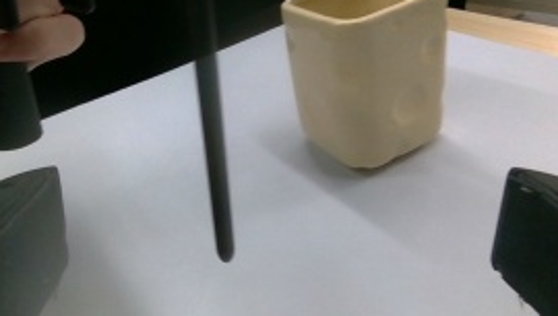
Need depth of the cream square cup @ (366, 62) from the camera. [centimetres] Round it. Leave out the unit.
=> 26
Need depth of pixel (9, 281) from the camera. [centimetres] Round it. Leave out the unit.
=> 7
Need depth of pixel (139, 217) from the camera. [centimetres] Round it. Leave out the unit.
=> 32
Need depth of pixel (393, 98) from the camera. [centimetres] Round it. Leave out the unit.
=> 28
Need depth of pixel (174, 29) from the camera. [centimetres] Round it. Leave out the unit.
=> 86
